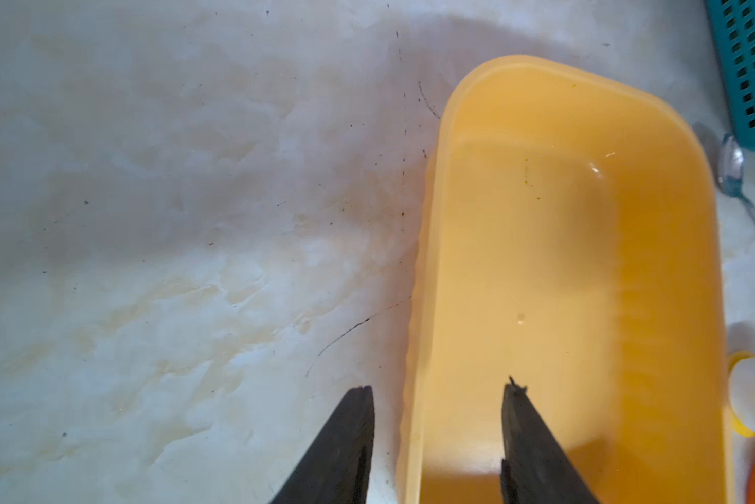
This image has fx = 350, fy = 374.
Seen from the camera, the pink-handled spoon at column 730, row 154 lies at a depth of 28.6cm.
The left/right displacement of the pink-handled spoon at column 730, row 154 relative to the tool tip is 24.9cm right.
